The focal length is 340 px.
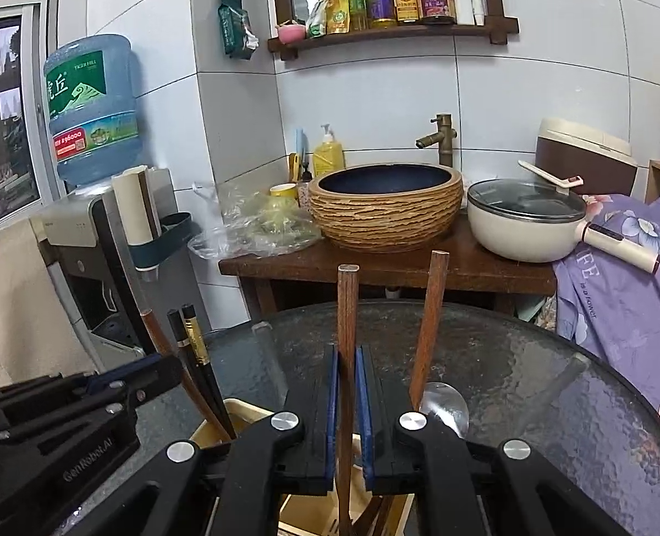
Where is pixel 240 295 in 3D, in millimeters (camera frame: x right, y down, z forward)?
(-263, 80, 965)

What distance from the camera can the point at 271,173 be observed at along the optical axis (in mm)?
1062

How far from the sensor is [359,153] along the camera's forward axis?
105.7 cm

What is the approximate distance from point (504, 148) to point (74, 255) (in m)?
1.272

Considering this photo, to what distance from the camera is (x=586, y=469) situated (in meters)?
0.235

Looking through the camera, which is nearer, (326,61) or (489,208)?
(489,208)

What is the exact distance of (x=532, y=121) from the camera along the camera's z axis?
2.695 feet

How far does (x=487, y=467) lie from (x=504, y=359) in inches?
16.41

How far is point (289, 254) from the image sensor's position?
817 millimetres

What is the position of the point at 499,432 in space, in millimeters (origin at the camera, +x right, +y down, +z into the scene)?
(190, 187, 317)

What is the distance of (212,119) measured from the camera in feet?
2.518

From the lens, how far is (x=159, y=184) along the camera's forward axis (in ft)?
2.699

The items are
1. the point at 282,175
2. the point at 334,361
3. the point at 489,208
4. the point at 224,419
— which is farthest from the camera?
the point at 282,175

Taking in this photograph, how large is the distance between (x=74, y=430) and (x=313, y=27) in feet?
3.484

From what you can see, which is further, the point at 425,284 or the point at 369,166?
the point at 369,166

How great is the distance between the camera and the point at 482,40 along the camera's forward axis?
0.759 m

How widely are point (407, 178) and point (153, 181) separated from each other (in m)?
0.714

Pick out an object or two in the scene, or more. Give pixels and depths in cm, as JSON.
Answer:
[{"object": "loose brown chopstick", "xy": [430, 320], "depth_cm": 14.5}]
